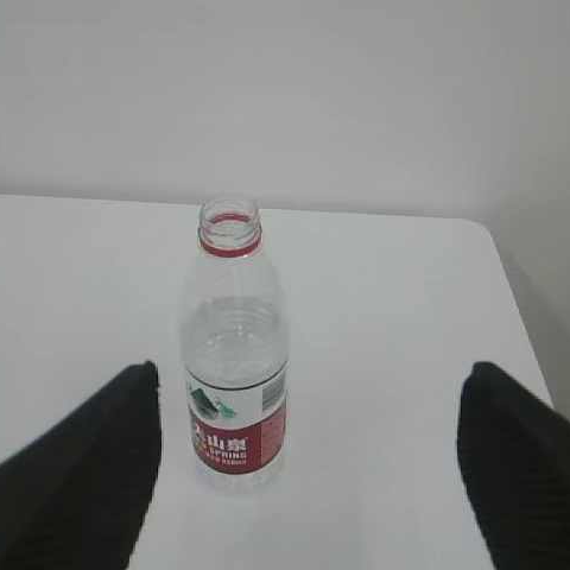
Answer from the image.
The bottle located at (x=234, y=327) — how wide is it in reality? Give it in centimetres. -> 6.0
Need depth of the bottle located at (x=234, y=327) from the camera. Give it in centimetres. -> 30.9
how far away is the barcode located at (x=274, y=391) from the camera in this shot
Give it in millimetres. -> 343
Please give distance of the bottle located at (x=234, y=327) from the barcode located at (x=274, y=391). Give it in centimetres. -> 5.7
